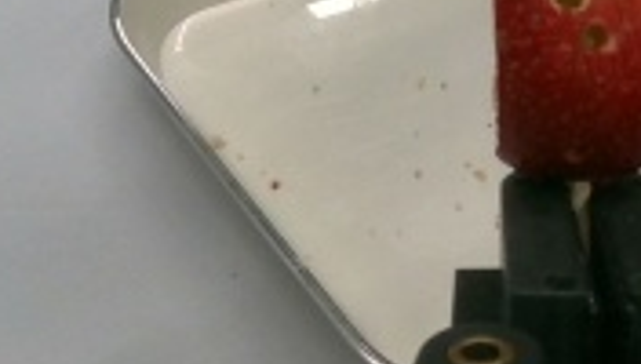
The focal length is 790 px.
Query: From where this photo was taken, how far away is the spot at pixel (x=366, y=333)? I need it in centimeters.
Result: The spot at pixel (x=366, y=333) sits about 16.6 centimeters away.
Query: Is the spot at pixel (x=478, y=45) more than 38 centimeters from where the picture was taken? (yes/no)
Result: No
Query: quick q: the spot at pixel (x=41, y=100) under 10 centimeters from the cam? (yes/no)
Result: No
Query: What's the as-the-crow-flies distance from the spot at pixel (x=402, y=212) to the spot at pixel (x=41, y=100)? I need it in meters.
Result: Close to 0.092 meters.
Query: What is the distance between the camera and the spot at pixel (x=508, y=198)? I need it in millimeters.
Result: I'd say 94 millimeters.
